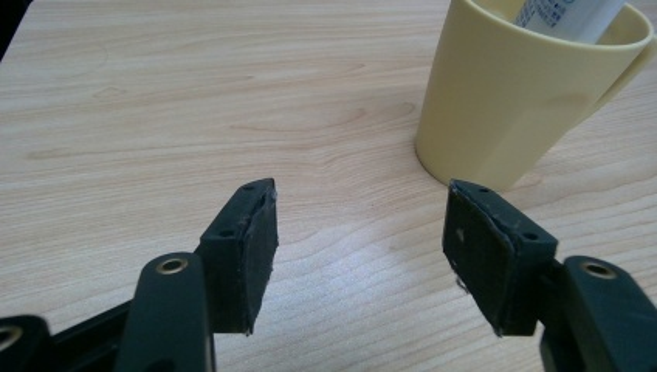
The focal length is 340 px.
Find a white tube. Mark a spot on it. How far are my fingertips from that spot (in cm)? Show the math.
Where the fingertips would meet: pixel (357, 208), depth ~ 11.4 cm
White tube: pixel (569, 19), depth ~ 12.7 cm
Forward = object depth - fingertip depth = 12.7 - 11.4 = 1.3 cm
Right of the fingertips ~ 8.2 cm
Down from the fingertips ~ -7.1 cm
Straight-line distance = sqrt(forward**2 + right**2 + down**2) = sqrt(1.3**2 + 8.2**2 + (-7.1)**2) = 10.9 cm
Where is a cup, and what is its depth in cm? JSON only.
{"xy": [521, 81], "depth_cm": 14.4}
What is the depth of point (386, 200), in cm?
20.1
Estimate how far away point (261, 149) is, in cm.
21.8
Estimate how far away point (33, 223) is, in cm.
16.9
